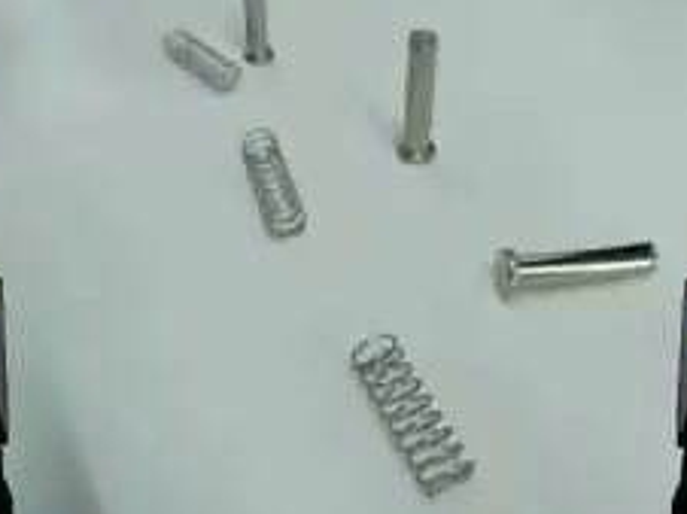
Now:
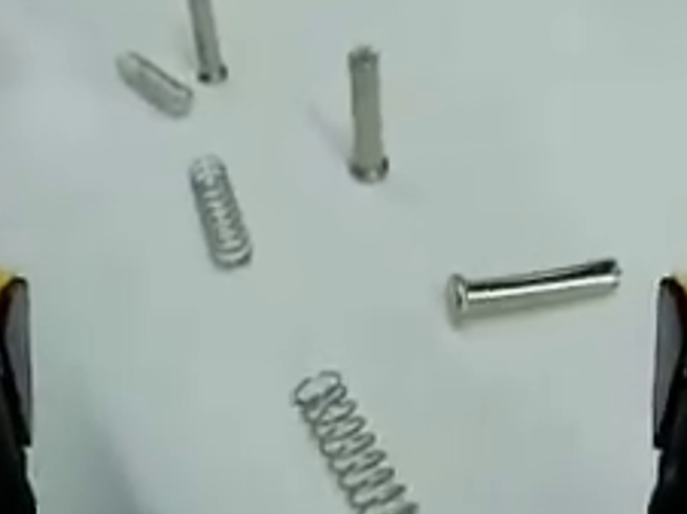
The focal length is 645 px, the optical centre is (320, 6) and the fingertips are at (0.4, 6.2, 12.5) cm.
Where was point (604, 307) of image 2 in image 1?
[643, 289]
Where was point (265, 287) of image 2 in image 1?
[317, 257]
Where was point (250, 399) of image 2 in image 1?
[305, 363]
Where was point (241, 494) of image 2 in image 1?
[298, 453]
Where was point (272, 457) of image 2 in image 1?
[327, 418]
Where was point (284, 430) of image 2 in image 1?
[340, 392]
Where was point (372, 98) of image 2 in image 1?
[427, 80]
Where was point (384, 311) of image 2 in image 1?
[432, 286]
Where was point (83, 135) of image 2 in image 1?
[128, 106]
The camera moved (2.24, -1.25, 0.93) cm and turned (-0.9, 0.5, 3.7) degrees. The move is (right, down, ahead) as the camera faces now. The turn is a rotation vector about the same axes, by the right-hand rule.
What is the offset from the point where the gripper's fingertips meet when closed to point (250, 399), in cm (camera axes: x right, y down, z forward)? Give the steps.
Same point in image 1: (305, 363)
Lens distortion: too large to triangulate
Depth ≈ 17.0 cm
Right of the camera ≈ -2.1 cm
Down from the camera ≈ 12.0 cm
From the fingertips = (right, down, depth) − fingertips = (-2.1, 12.0, 17.0) − (0.4, 6.2, 12.5) = (-2.5, 5.8, 4.5) cm
Between the fingers? no
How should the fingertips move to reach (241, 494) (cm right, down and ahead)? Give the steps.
Same point in image 1: (298, 453)
Lens distortion: too large to triangulate
Depth ≈ 14.0 cm
Right of the camera ≈ -2.2 cm
Down from the camera ≈ 13.5 cm
From the fingertips = (right, down, depth) − fingertips = (-2.2, 13.5, 14.0) − (0.4, 6.2, 12.5) = (-2.6, 7.3, 1.5) cm
Between the fingers? no
